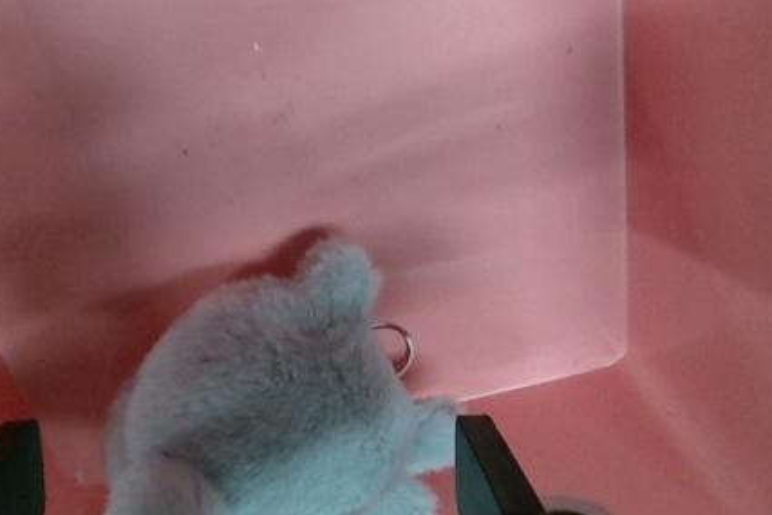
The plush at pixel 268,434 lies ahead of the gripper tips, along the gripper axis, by 0.9cm.
